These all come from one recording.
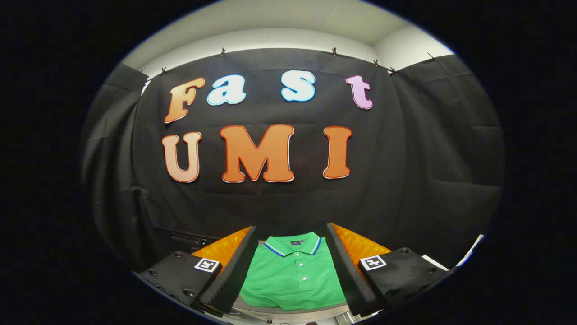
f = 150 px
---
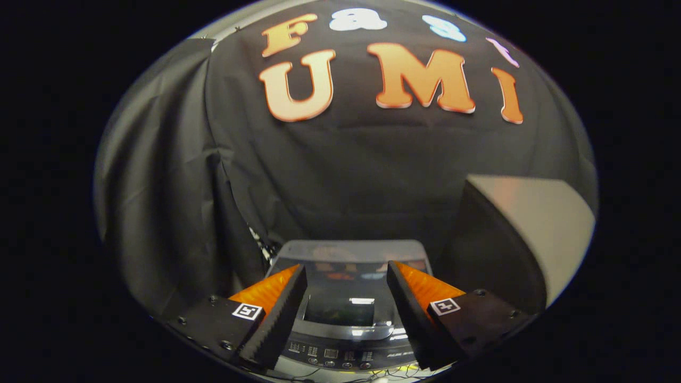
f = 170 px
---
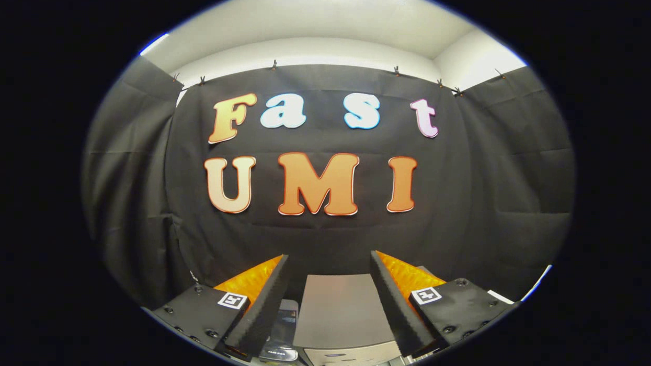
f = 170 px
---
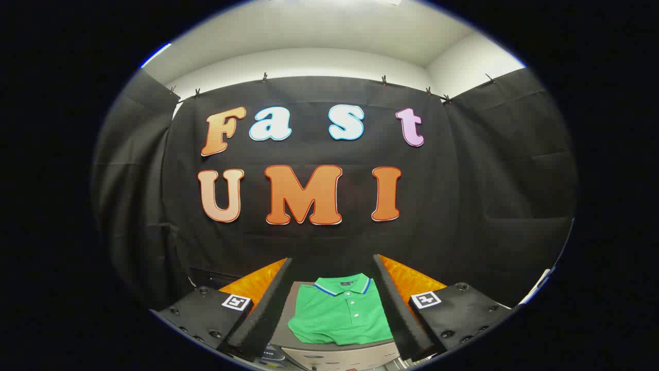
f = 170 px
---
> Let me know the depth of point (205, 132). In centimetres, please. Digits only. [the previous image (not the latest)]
75.2
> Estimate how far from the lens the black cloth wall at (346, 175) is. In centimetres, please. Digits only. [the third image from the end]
64.2
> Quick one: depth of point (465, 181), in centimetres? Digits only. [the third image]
77.1
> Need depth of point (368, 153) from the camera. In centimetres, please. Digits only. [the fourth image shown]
83.8
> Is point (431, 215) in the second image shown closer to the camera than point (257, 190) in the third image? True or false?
True
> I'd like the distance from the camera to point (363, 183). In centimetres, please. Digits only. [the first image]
78.6
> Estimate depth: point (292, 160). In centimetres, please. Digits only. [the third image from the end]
65.5
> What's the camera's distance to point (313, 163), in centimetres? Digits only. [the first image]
74.0
